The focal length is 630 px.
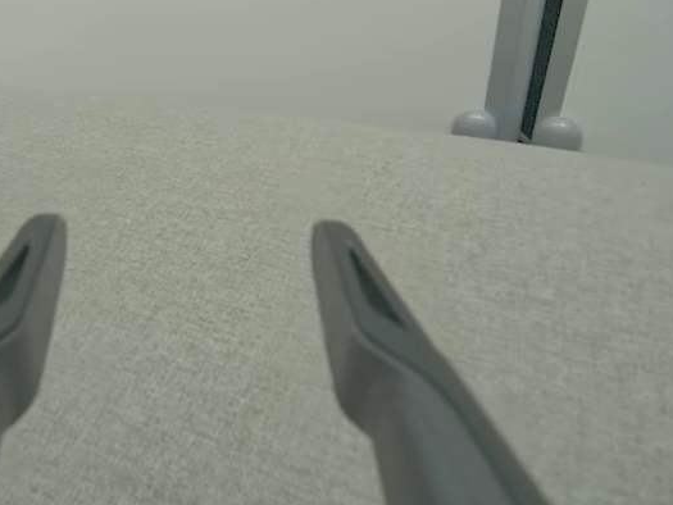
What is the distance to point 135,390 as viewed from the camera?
18.6 centimetres

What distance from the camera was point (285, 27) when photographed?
0.60m

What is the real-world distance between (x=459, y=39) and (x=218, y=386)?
18.36 inches

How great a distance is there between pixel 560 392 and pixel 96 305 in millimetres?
148

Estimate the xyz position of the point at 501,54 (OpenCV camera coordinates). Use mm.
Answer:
(139, -172, 571)

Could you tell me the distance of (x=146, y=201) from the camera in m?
0.27

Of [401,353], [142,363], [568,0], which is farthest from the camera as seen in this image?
[568,0]

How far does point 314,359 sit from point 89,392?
70 millimetres

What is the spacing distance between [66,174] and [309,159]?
121mm

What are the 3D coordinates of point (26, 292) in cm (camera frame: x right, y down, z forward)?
(-4.1, 0.6, 7.8)

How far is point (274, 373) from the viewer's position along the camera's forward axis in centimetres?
19.5

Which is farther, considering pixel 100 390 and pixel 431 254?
pixel 431 254

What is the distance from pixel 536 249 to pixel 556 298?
0.03 meters

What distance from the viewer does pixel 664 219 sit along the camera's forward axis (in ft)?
0.91

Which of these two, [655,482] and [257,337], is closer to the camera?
[655,482]

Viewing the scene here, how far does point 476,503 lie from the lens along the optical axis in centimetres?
6.8

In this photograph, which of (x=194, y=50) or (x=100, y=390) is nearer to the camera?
(x=100, y=390)

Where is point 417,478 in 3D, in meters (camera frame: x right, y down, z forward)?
(0.008, 0.024, 0.073)

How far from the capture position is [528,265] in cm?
24.4

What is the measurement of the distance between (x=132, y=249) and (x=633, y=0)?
0.46 meters

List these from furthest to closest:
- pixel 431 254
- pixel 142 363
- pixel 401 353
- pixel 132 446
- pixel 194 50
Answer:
pixel 194 50
pixel 431 254
pixel 142 363
pixel 132 446
pixel 401 353

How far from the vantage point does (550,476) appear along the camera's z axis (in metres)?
0.18

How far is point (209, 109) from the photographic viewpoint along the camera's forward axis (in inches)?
14.53
